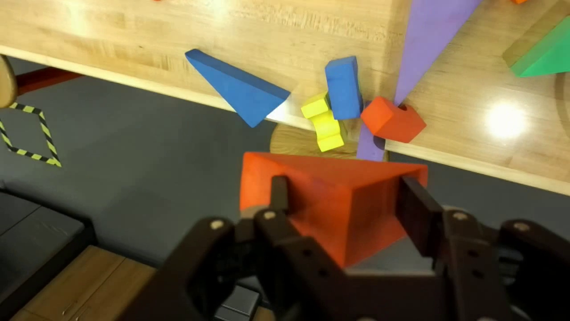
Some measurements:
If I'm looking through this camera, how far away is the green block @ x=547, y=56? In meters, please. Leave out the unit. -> 0.349
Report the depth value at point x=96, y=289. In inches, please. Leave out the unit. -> 89.0
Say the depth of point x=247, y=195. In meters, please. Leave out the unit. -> 0.181
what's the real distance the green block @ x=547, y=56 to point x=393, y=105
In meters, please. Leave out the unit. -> 0.162
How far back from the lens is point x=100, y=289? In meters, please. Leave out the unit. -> 2.262
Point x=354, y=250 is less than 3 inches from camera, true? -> no
